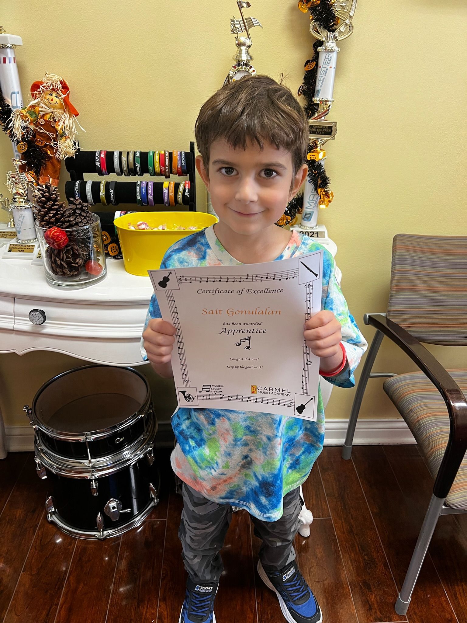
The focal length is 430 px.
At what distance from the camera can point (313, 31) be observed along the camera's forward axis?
1080mm

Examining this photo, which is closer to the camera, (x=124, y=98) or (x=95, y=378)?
(x=124, y=98)

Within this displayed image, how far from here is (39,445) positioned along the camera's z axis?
4.13 feet

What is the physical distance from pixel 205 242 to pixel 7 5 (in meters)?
0.86

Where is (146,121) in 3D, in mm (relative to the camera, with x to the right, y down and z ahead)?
(-242, -530, 1197)

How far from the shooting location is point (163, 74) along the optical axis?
45.2 inches

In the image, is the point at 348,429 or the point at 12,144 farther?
the point at 348,429

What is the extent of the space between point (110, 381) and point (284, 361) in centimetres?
89

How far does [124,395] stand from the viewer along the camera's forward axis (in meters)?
1.45

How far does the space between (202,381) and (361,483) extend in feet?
3.40

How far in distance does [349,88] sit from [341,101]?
1.5 inches

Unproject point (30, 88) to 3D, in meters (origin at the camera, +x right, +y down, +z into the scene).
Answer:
(-0.54, -0.59, 1.14)

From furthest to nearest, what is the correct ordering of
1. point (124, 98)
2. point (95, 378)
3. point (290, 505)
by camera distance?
point (95, 378) → point (124, 98) → point (290, 505)

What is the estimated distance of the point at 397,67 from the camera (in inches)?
45.8

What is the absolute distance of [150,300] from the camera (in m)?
0.88

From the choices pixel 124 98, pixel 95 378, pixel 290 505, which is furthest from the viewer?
pixel 95 378

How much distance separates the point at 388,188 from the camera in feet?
4.31

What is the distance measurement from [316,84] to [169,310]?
80cm

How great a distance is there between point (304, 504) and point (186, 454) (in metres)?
0.70

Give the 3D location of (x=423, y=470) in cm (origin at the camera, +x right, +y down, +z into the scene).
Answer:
(71, 59, 160)

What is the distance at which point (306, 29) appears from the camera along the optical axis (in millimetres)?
1117

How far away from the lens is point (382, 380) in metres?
1.61

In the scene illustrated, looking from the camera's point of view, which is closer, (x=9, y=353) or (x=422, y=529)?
(x=422, y=529)
